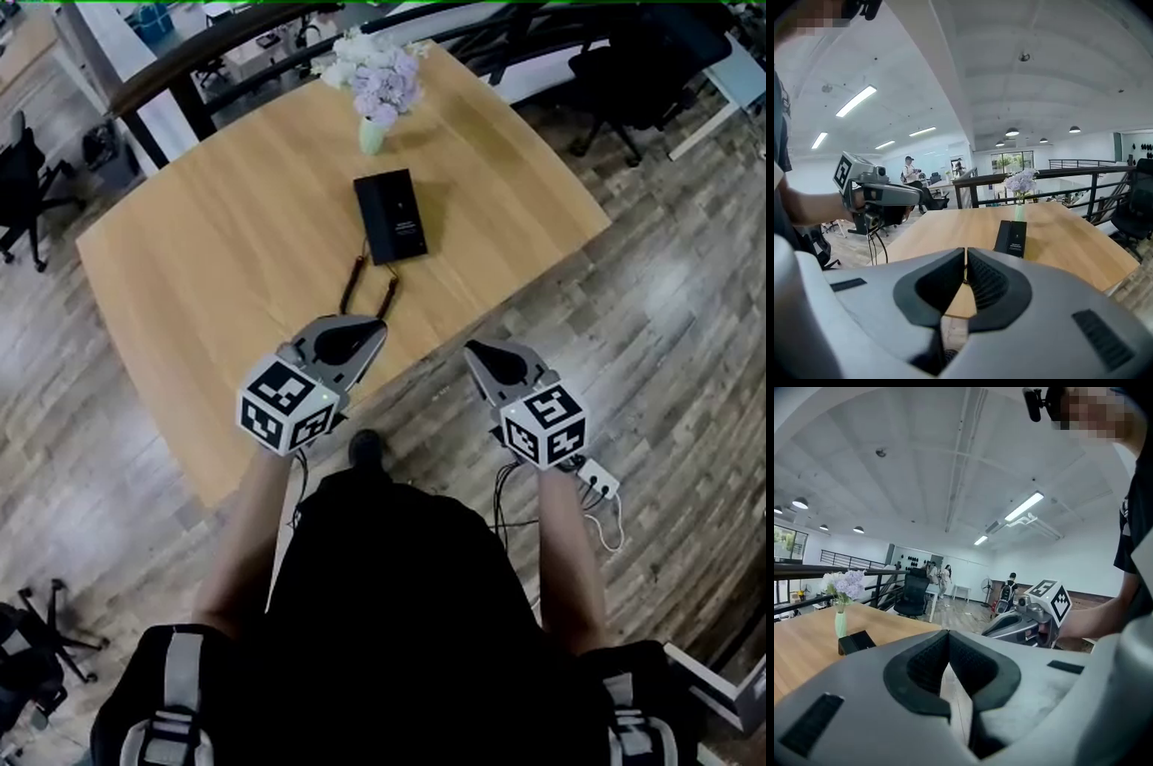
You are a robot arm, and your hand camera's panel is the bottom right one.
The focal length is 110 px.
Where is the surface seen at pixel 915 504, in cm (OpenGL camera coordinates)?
(-166.9, 265.8, -341.9)

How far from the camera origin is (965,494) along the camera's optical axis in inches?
108.35

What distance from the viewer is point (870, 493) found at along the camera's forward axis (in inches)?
100.44

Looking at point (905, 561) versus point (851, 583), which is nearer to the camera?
point (851, 583)

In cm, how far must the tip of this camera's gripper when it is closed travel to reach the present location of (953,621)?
287.2

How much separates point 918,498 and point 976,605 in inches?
203.31

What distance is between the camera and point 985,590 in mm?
5895

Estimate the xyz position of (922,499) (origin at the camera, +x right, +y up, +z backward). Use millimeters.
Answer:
(-1301, 2605, -3129)

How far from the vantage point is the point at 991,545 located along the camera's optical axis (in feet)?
18.478

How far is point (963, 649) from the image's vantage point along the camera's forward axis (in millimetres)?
78

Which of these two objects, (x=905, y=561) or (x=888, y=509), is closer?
(x=888, y=509)

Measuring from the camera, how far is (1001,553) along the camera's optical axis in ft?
17.782

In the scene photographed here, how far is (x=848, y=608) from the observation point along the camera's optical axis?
0.526 metres

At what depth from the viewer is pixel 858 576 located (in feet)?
1.134

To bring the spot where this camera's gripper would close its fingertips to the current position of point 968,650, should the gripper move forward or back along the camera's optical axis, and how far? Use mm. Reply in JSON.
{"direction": "back", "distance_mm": 36}

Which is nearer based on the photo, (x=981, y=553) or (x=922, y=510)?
(x=922, y=510)

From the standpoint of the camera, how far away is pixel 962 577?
18.837 ft

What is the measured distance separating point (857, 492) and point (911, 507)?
2168 mm

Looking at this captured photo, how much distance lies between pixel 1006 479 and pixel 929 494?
2233 mm

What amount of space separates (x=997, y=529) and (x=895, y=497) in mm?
3690

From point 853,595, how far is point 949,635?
395mm

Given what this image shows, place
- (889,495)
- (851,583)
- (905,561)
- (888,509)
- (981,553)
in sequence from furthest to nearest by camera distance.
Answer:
(981,553) → (905,561) → (888,509) → (889,495) → (851,583)

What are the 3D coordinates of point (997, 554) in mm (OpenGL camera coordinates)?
(1787, 1121, -5698)

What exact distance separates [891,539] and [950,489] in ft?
12.656

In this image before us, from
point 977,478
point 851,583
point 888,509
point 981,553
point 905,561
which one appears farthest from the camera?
point 981,553

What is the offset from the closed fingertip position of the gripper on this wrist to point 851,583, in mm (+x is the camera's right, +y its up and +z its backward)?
(-410, 27, -188)

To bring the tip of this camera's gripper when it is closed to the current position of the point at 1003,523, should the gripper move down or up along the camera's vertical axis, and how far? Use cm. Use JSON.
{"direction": "up", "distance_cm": 150.9}
